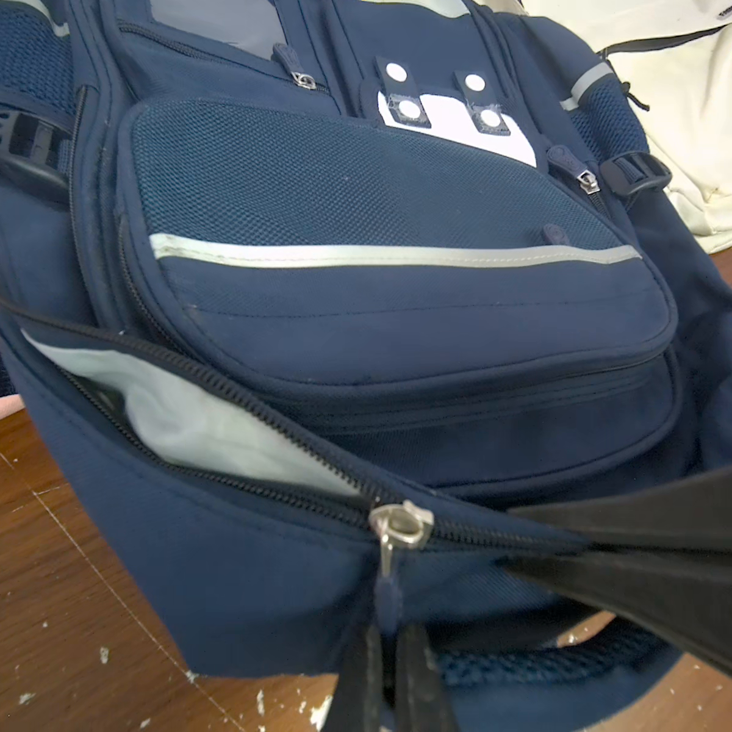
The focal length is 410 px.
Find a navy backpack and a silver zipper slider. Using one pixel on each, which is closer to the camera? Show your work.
Navy backpack: pixel (363, 306), depth ≈ 13.6 cm
Silver zipper slider: pixel (403, 524), depth ≈ 9.2 cm
Depths: 9.2 < 13.6
Answer: silver zipper slider
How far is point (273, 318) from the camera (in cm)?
12.4
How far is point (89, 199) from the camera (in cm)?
13.8
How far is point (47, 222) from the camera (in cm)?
14.0
